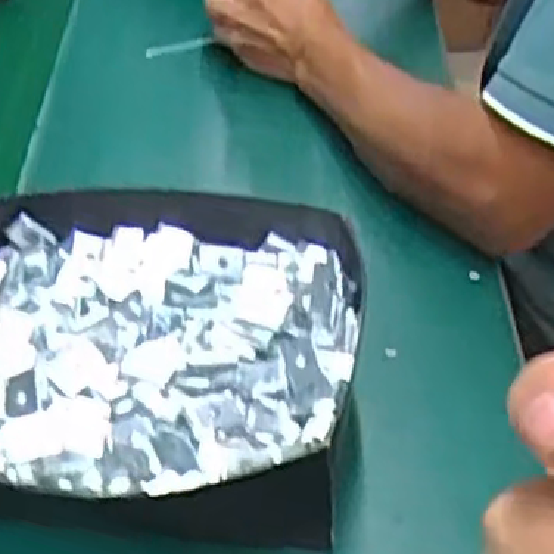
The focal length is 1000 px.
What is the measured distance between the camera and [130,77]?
2.750 ft

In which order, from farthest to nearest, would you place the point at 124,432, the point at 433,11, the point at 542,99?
the point at 433,11, the point at 542,99, the point at 124,432

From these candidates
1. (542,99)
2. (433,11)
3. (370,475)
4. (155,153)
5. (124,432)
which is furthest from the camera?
(433,11)

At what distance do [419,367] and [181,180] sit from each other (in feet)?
0.81

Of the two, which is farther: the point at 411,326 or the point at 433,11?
the point at 433,11

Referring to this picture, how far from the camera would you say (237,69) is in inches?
34.85

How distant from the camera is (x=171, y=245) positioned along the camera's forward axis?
62.3cm

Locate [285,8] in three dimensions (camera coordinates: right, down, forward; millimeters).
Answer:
(4, -213, 831)

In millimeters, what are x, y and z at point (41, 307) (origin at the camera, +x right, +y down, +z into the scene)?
(-141, 18, 590)

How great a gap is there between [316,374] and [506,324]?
0.585 feet

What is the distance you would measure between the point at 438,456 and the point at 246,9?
44.1cm

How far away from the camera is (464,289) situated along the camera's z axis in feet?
2.24

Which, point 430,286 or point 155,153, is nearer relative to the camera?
point 430,286

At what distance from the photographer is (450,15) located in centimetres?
106.2

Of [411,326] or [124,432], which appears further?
[411,326]

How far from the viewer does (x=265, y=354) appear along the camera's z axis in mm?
563

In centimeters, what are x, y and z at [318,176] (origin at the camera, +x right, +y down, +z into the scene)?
(2.9, -7.4, 76.3)

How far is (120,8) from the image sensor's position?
1.03 m

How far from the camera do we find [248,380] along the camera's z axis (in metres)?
0.53

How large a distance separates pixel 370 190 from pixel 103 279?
22.5cm

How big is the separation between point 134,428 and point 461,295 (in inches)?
10.43

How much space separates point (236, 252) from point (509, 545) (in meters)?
0.40

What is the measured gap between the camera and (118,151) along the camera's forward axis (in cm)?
76.5
